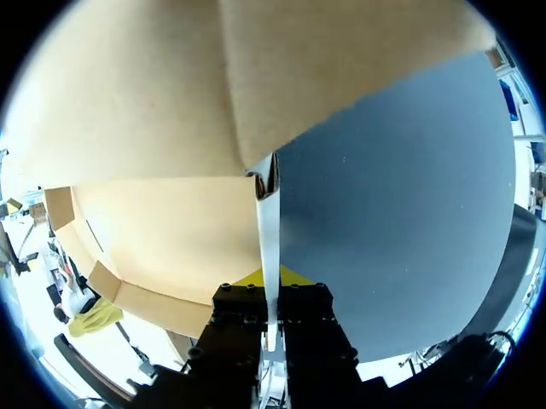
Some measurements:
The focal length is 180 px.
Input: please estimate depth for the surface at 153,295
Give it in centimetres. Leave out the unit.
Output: 13.2
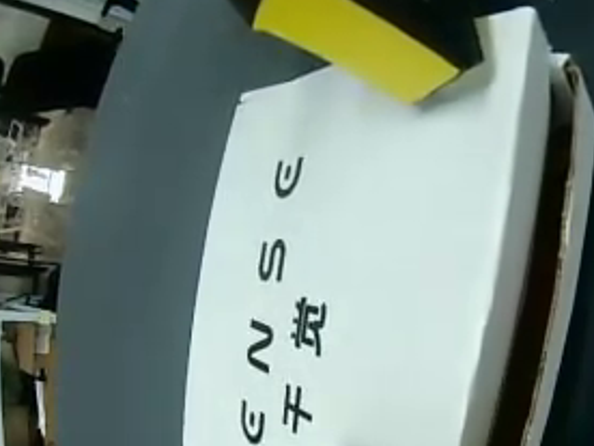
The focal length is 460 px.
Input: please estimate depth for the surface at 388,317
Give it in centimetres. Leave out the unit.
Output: 10.8
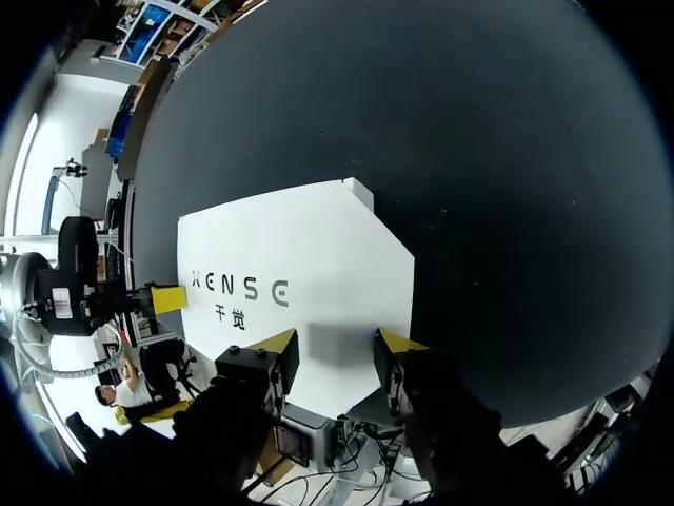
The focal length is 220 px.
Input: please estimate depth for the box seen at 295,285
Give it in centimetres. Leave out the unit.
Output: 12.3
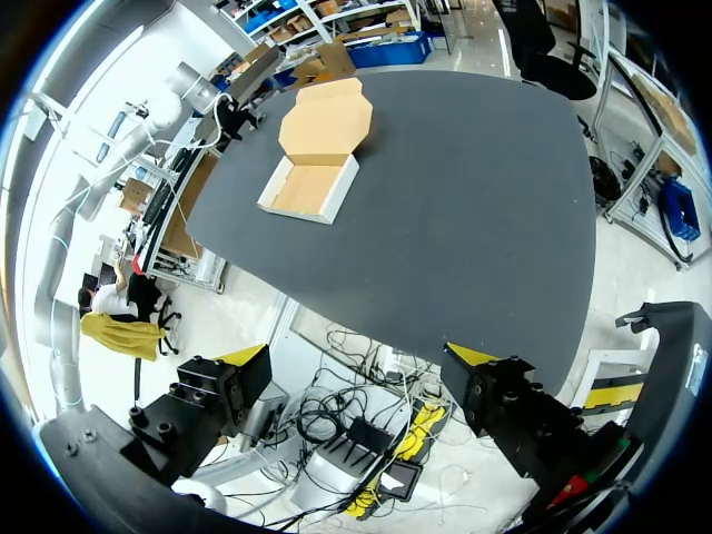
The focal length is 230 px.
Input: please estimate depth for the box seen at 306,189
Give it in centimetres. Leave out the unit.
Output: 48.9
